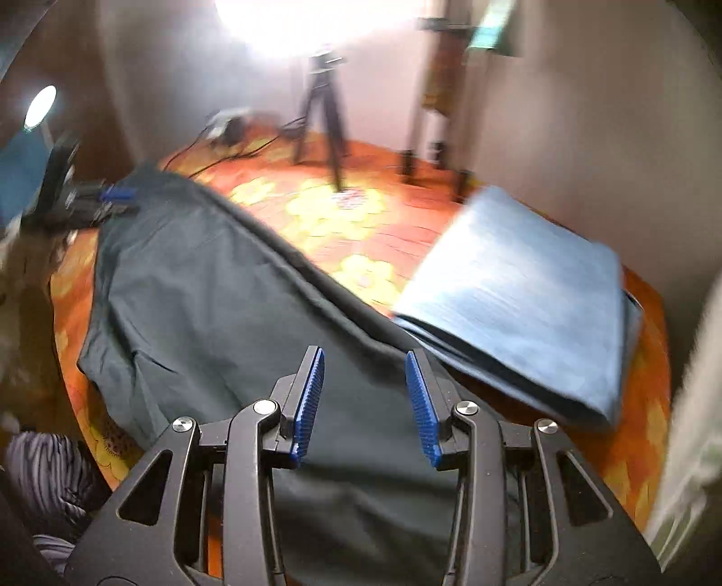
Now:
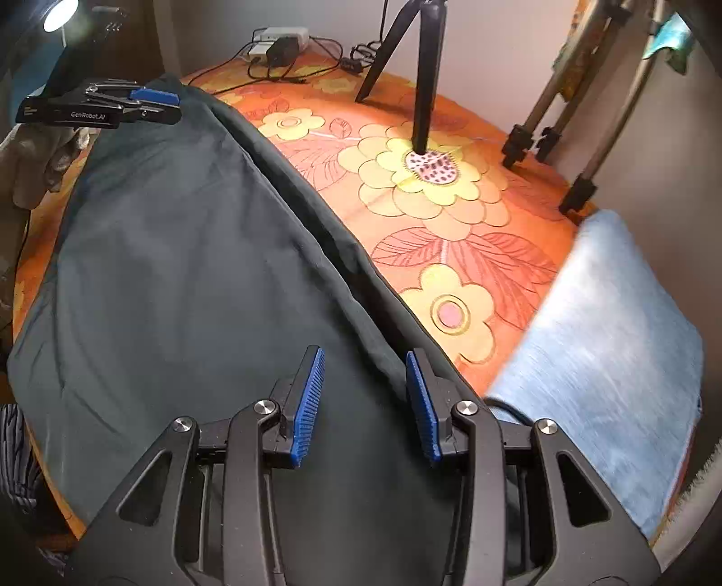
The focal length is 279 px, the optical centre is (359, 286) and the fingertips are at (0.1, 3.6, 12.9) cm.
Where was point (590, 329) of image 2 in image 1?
[467, 265]
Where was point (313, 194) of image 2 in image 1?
[273, 233]
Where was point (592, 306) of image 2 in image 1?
[468, 251]
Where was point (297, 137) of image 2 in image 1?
[258, 200]
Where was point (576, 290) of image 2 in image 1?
[453, 244]
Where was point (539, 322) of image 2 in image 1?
[424, 270]
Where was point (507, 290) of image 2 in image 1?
[403, 259]
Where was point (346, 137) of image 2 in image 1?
[291, 192]
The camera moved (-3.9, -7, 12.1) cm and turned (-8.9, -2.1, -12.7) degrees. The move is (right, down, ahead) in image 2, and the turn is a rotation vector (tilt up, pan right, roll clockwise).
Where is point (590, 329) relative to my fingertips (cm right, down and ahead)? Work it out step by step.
Match in image 1: (467, 265)
Lens distortion: too large to triangulate
Depth ≈ 14.2 cm
Right of the camera ≈ 16.0 cm
Down from the camera ≈ 3.0 cm
Offset = (right, down, depth) - fingertips = (16.0, 3.0, 14.2) - (0.1, 3.6, 12.9) = (15.9, -0.6, 1.3) cm
Between the fingers? no
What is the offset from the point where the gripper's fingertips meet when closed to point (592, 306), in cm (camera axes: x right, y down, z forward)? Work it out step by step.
Match in image 1: (468, 251)
Lens distortion: too large to triangulate
Depth ≈ 15.0 cm
Right of the camera ≈ 17.0 cm
Down from the camera ≈ 1.5 cm
Offset = (right, down, depth) - fingertips = (17.0, 1.5, 15.0) - (0.1, 3.6, 12.9) = (16.9, -2.1, 2.1) cm
Between the fingers? no
